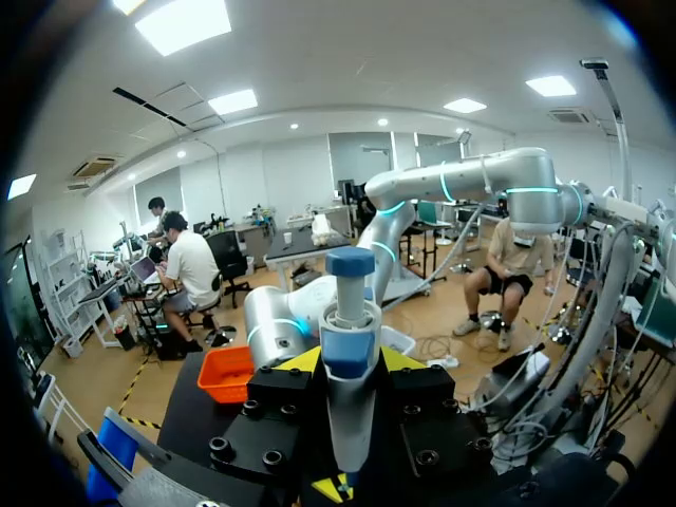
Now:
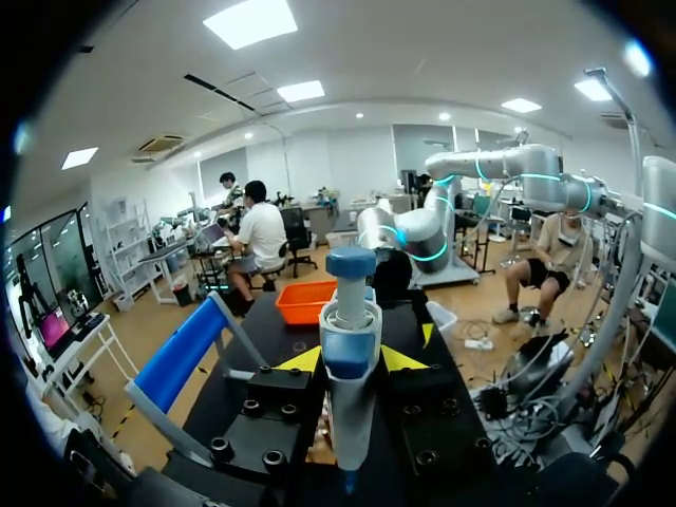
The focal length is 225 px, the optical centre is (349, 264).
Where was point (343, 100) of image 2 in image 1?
[278, 111]
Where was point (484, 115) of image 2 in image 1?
[424, 118]
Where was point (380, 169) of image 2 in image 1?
[316, 181]
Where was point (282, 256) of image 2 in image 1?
[216, 289]
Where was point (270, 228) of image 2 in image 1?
[199, 260]
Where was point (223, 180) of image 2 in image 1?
[152, 206]
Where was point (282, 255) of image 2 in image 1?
[216, 288]
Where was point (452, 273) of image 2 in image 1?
[402, 286]
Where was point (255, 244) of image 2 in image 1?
[185, 279]
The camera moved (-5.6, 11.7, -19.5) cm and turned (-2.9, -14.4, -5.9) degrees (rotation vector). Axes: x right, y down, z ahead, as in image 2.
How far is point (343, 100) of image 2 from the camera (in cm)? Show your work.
In image 1: (278, 111)
Lens distortion: too large to triangulate
Depth: about 306.2 cm
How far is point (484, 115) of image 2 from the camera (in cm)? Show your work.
In image 1: (424, 118)
Lens distortion: too large to triangulate
Depth: about 320.4 cm
